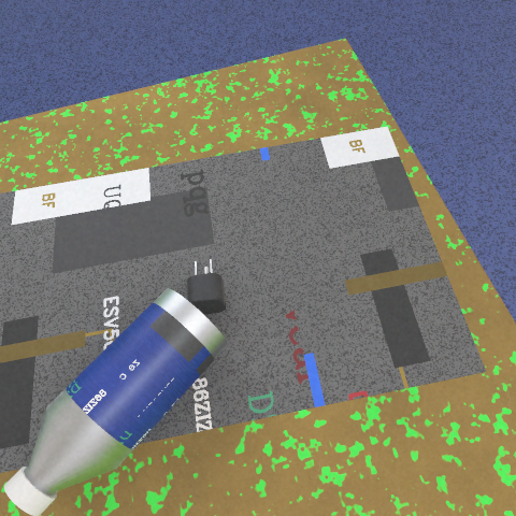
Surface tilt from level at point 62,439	30°
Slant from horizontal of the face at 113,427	43°
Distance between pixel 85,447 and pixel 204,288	5.5in
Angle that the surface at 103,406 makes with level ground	18°
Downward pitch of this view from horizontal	60°
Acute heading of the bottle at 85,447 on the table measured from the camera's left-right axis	49°
